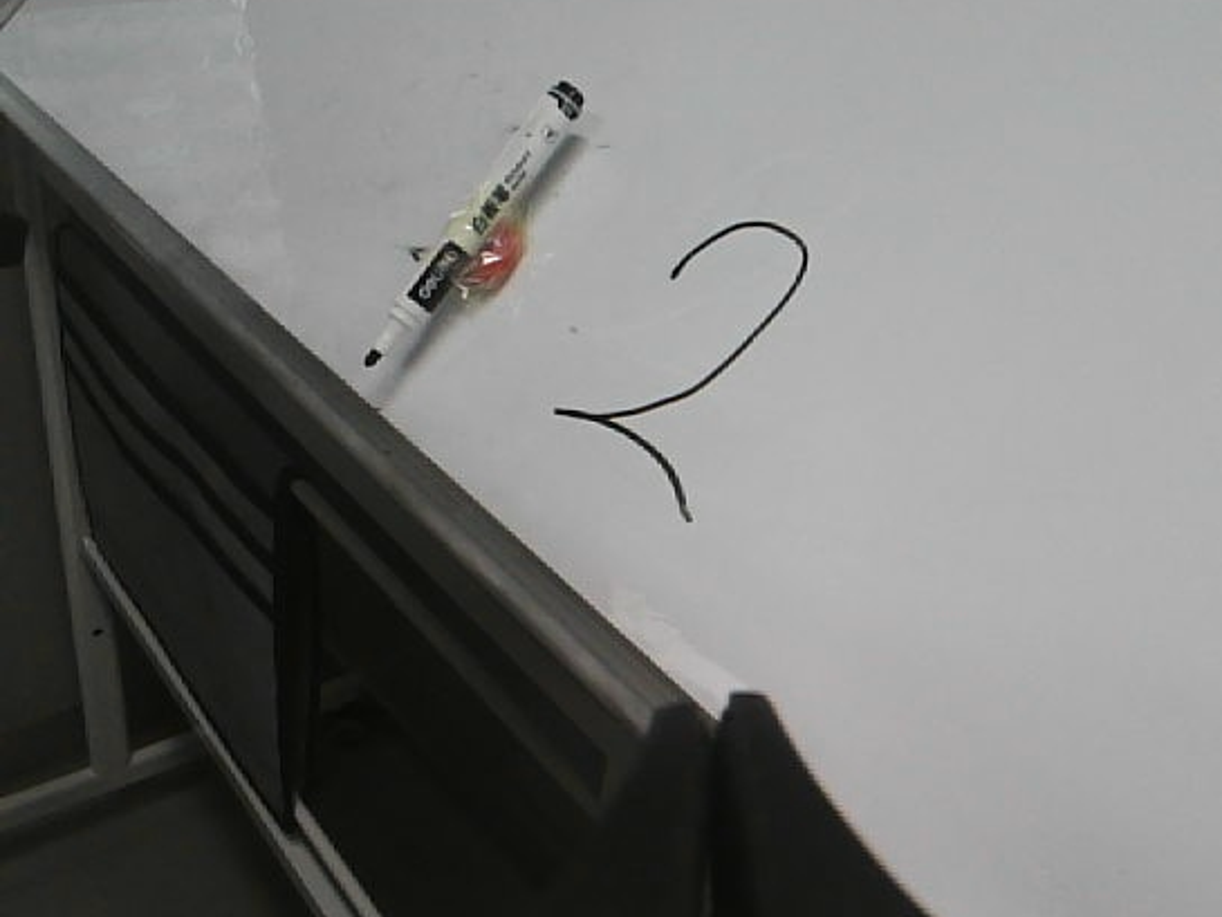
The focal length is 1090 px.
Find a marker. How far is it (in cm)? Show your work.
Location: (541, 135)
Edges: (366, 366), (576, 89)
Size in the image = √((576 − 366)² + (366 − 89)²) = 348 px
True size ≈ 14.4 cm
Depth = focal length × true size / size in the image = 1090 × 14.4 / 348 = 45.1 cm
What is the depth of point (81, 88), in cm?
70.2
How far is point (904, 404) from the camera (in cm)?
34.3
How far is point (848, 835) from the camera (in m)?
0.084
